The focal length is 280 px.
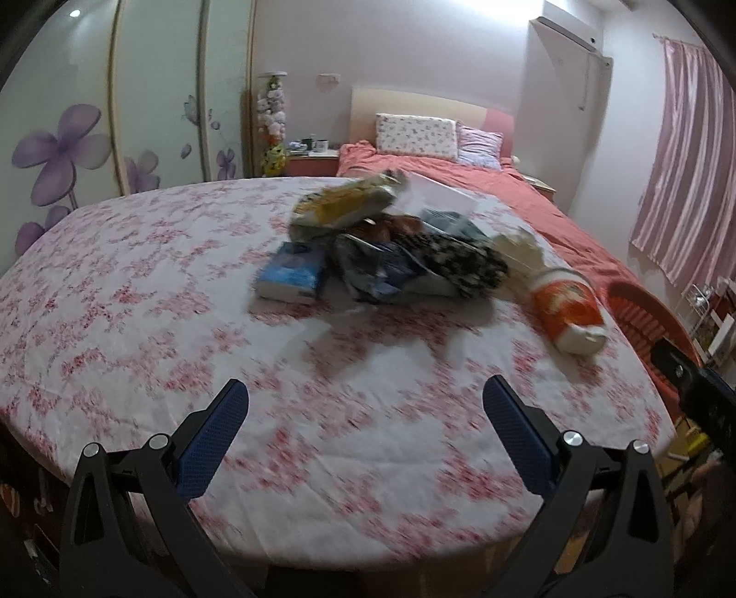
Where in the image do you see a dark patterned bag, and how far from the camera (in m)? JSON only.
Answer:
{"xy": [465, 262], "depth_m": 0.220}

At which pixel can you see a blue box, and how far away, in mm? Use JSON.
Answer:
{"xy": [295, 274], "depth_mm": 230}

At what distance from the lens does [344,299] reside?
0.793 feet

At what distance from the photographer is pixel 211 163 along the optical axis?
4.861 feet

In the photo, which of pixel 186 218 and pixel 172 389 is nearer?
pixel 172 389

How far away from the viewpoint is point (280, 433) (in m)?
0.145

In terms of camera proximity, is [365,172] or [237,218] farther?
[365,172]

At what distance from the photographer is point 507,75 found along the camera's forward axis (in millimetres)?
1741

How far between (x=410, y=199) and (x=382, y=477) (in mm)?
285

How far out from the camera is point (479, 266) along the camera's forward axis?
0.222 metres

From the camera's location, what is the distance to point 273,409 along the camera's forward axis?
0.513 feet

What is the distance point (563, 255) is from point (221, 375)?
1192 millimetres

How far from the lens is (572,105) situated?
5.957ft

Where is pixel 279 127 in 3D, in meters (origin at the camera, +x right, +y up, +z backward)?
(-0.698, 1.397, -1.912)

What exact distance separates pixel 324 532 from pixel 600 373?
257 mm

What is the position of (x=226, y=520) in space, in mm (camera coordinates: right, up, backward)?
(-72, -112, -99)

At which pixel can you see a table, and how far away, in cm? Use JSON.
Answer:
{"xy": [138, 331], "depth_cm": 18.6}

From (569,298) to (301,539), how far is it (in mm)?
270

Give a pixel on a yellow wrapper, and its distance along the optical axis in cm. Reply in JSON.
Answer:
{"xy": [345, 207], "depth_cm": 24.0}

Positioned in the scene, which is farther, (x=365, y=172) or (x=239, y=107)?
(x=239, y=107)

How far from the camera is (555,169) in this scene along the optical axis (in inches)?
91.08
